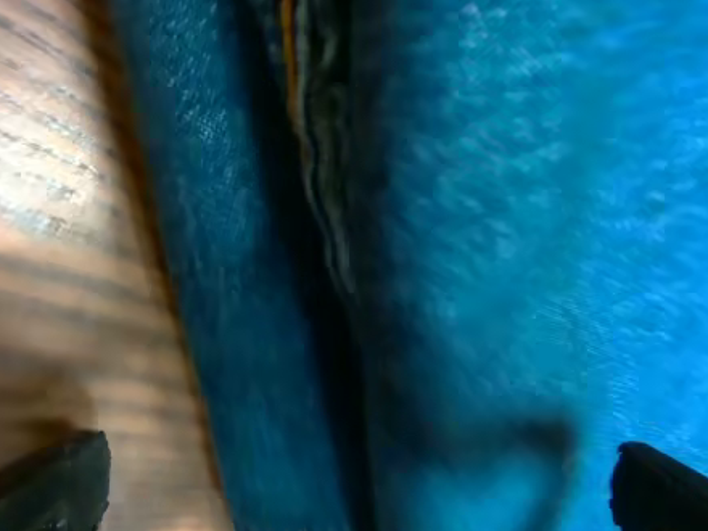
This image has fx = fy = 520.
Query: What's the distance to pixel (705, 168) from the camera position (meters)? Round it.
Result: Roughly 0.10 meters.
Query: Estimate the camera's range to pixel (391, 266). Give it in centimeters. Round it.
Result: Estimated at 8 centimeters.
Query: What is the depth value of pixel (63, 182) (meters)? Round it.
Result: Depth: 0.09 meters.
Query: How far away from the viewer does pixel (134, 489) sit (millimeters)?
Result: Maybe 108 millimeters.
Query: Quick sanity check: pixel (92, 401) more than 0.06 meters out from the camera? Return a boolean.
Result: true
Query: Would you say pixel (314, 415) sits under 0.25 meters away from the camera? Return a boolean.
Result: true
